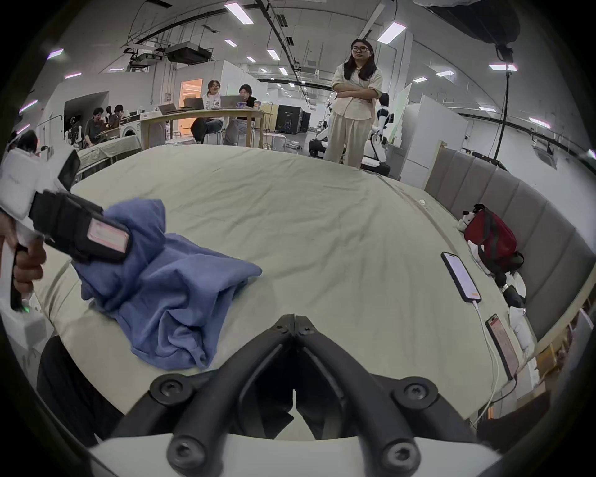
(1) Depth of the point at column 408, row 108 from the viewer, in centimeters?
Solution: 232.2
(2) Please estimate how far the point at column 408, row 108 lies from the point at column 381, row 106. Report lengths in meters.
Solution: 0.874
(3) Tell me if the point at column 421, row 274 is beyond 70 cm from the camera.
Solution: No.
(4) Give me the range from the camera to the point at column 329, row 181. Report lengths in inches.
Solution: 24.5
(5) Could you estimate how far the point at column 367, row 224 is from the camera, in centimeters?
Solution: 41.3
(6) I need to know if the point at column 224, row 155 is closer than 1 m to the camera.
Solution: Yes.
